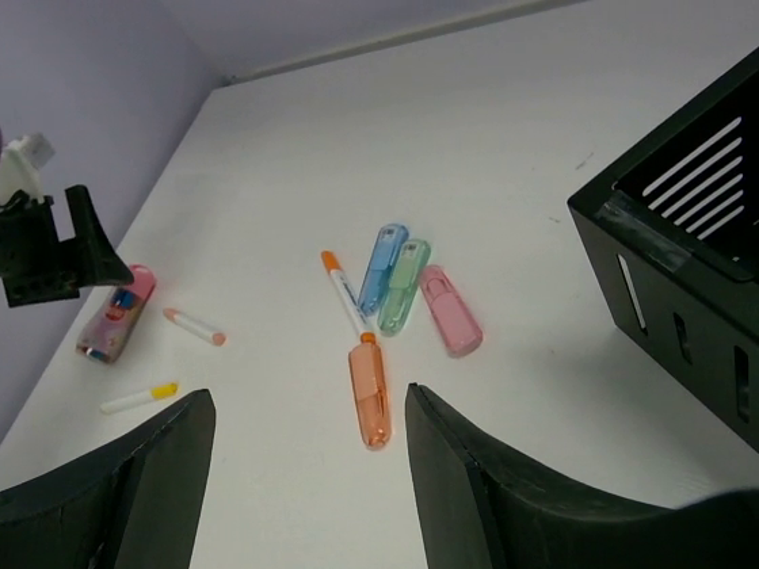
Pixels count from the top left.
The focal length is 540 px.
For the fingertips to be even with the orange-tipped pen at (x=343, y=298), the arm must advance 10 inches.
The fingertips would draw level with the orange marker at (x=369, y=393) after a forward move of 6 inches.
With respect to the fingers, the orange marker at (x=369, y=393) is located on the right.
